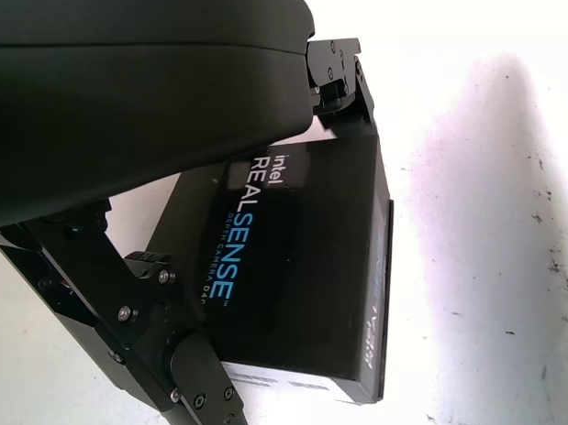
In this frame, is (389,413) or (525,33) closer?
(389,413)

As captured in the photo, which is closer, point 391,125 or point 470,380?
point 470,380

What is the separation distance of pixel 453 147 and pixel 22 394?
0.28 meters

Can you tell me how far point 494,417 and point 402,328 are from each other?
55mm

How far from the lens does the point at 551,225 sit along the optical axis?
0.21m

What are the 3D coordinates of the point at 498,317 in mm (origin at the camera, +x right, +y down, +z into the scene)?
(113, 55, 190)

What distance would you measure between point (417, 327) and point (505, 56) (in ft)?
0.75

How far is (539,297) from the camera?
0.20 metres

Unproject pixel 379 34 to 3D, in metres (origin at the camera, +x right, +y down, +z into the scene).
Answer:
(0.077, -0.144, 0.287)

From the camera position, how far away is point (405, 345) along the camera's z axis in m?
0.18

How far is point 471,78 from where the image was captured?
0.877 ft

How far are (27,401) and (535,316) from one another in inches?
10.13

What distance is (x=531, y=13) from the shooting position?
301 mm

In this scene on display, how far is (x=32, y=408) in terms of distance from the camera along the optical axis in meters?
0.17

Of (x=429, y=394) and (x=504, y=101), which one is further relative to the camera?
(x=504, y=101)

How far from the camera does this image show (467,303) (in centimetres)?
19.3

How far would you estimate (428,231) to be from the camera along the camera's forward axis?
0.21 metres
